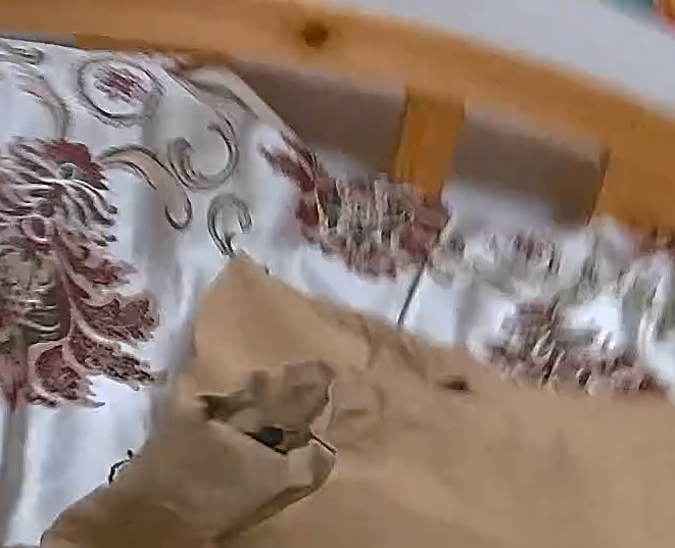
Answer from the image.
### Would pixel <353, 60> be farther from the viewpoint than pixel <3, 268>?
yes

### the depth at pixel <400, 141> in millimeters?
605

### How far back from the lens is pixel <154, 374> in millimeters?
344

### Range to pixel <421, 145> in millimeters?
607

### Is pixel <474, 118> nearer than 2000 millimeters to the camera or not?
yes

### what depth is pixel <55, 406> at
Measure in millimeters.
292

